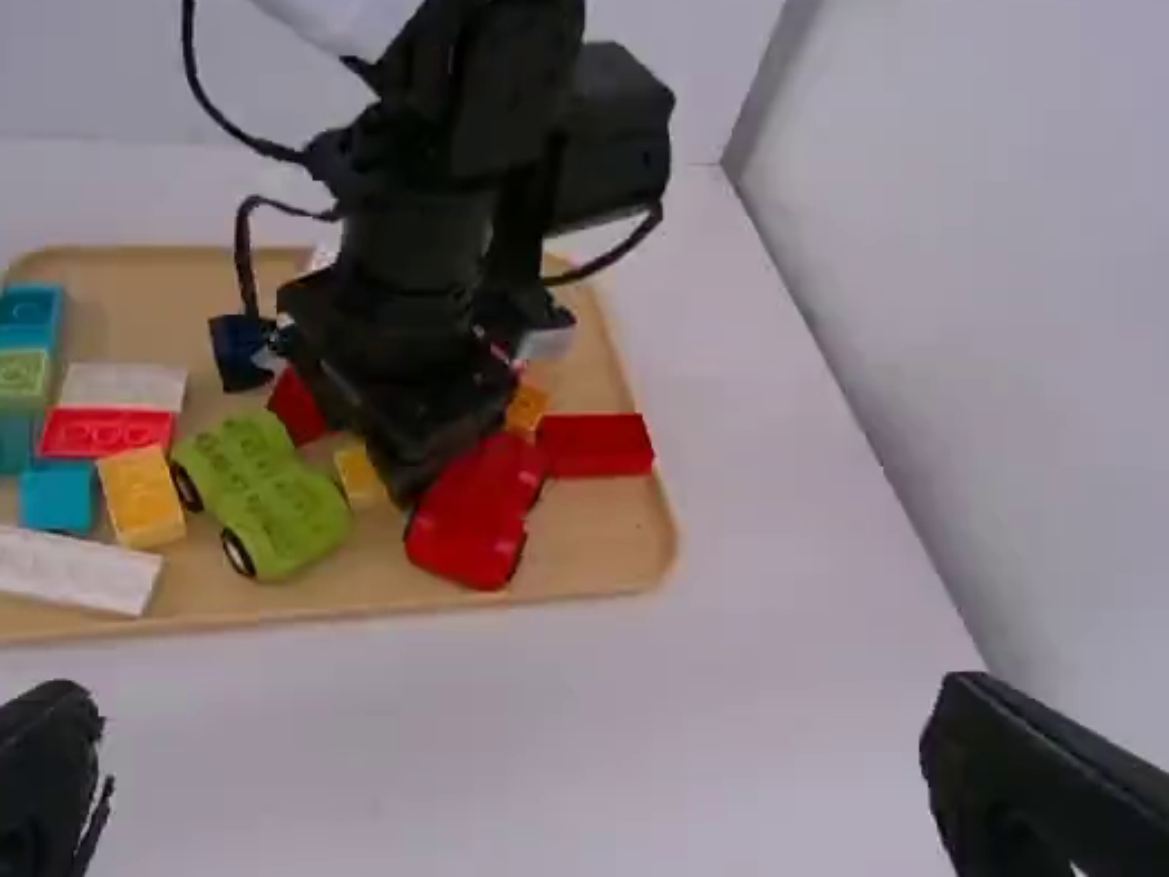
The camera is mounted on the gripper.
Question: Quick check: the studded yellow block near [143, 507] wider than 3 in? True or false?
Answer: false

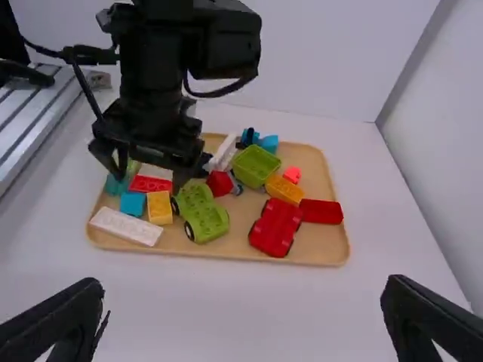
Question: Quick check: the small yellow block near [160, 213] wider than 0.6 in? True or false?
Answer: true

